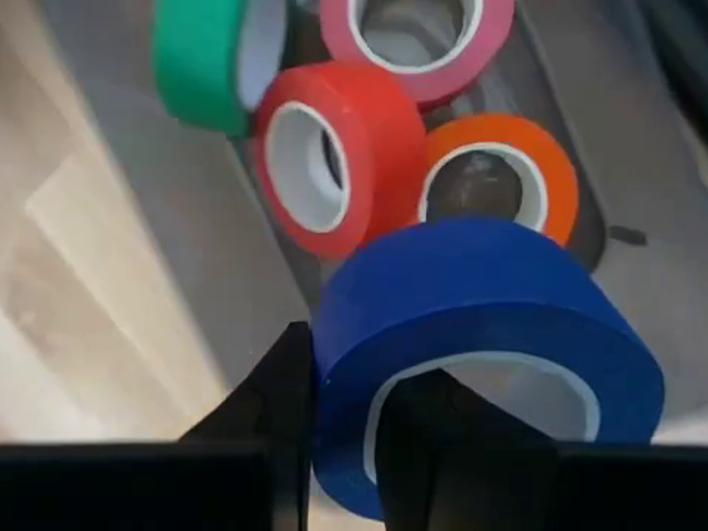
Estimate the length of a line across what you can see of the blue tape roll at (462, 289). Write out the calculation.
Actual span ~ 4.8 cm
Edge pixels: (319, 395), (613, 310)
Apparent span = sqrt((613 - 319)**2 + (395 - 310)**2) = 306 px
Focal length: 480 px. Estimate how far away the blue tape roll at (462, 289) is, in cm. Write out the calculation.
Depth = focal length * actual span / apparent span = 480 * 4.8 / 306 = 7.5 cm
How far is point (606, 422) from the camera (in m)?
0.083
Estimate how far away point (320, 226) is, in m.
0.161
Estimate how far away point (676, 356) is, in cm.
18.6
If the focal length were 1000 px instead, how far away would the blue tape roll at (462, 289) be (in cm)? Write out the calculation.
Depth = focal length * actual span / apparent span = 1000 * 4.8 / 306 = 15.7 cm
